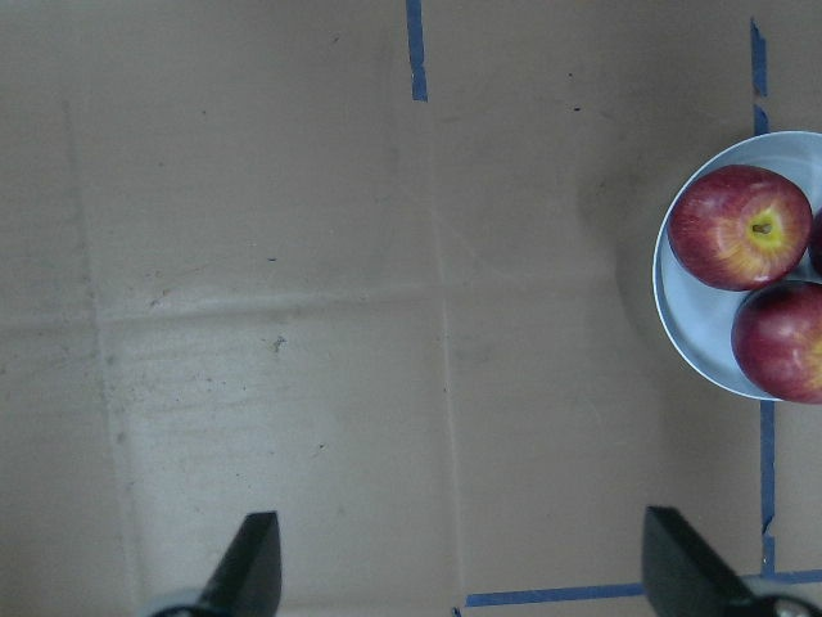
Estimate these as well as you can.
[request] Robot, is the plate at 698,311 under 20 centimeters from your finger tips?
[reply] no
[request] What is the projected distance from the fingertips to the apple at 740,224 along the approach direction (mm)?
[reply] 202
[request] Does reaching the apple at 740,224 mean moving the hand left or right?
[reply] right
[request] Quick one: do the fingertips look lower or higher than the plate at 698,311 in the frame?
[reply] lower
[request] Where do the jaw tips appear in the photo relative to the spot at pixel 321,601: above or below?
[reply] above
